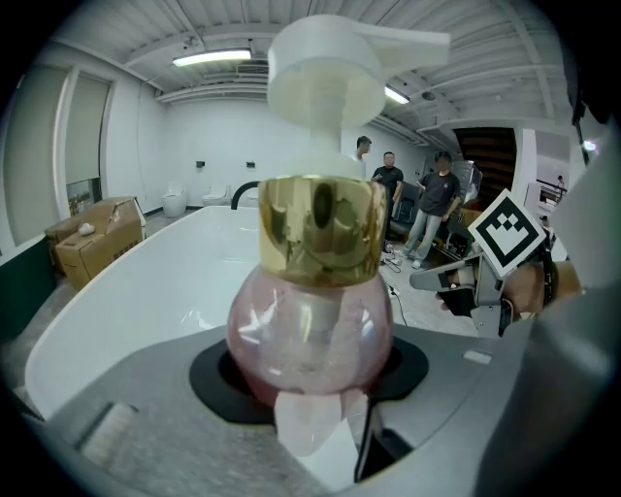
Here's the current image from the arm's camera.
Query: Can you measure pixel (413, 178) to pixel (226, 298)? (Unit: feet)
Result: They're about 16.7 feet apart.
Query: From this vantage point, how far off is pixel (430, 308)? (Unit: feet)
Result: Somewhere near 4.0 feet.
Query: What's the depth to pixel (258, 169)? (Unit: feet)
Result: About 9.4 feet from the camera.
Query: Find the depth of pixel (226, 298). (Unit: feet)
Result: Around 2.8 feet.
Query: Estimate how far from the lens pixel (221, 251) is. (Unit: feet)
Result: It's about 3.9 feet away.
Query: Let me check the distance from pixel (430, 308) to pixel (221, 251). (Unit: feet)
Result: Around 7.0 feet.
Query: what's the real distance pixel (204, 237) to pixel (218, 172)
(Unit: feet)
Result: Roughly 8.4 feet.
